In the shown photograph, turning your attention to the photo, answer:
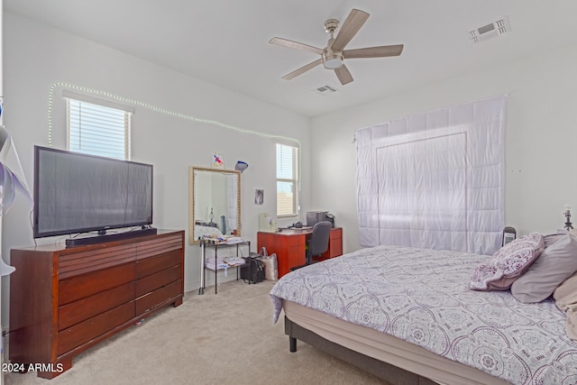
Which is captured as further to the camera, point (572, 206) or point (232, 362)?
point (572, 206)

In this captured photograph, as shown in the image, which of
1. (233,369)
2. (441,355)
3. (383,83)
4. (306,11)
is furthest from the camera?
(383,83)

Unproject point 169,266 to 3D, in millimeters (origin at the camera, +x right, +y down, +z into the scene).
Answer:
(-1262, 787, 3018)

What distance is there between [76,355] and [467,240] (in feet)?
13.8

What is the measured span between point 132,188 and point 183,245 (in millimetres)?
866

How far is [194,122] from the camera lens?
3.79m

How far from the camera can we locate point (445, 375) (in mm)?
1383

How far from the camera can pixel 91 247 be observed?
7.14 feet

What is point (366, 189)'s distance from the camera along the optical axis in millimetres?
4672

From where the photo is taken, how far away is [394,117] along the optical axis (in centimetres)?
442

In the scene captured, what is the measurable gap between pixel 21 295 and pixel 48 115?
1586mm

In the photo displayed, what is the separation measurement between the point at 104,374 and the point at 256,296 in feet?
5.81

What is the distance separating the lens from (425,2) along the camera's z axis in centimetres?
237

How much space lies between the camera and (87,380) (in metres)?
1.87

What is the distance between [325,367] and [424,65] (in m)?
3.46

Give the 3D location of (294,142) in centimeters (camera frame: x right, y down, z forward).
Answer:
(11, -94, 527)

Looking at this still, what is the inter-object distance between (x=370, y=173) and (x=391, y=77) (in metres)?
1.48

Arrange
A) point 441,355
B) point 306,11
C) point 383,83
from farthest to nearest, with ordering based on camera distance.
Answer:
point 383,83, point 306,11, point 441,355

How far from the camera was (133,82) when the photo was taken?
323 centimetres

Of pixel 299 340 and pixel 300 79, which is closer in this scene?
pixel 299 340

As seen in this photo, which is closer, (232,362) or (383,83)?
(232,362)

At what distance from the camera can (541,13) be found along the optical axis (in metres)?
2.53

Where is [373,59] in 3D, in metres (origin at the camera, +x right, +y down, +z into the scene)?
(1.00, -1.55, 3.32)
